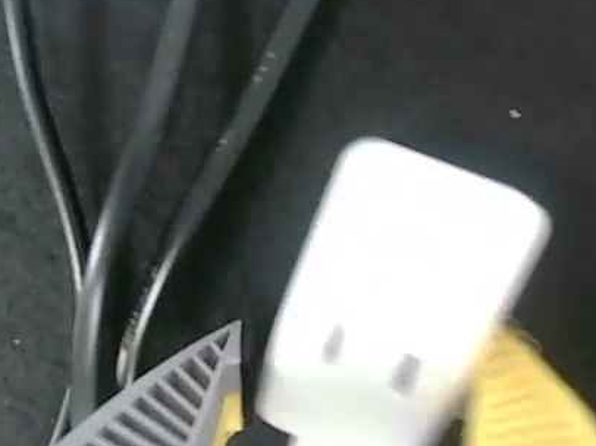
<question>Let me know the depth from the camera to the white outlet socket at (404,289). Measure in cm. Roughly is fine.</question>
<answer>11</answer>
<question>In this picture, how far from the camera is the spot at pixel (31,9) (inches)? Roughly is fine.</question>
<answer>5</answer>
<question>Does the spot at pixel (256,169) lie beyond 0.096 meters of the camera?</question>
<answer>Yes.</answer>
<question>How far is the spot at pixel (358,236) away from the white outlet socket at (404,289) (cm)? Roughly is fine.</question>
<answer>1</answer>
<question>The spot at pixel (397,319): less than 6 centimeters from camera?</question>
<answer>No.</answer>
